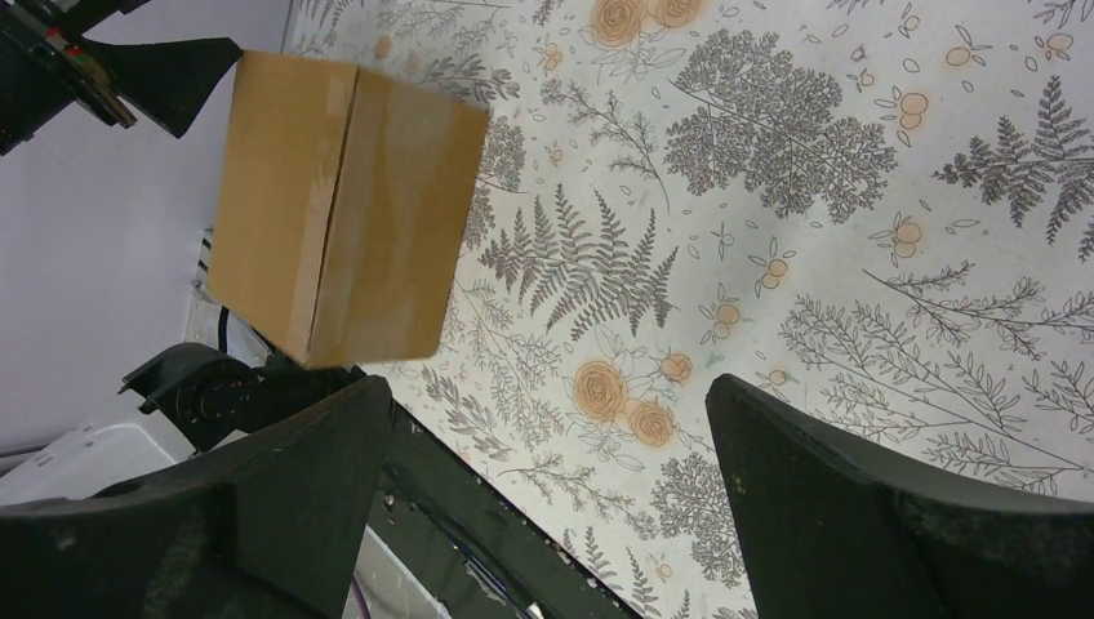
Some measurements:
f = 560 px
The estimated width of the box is 19 cm.
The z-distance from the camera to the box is 33 cm.
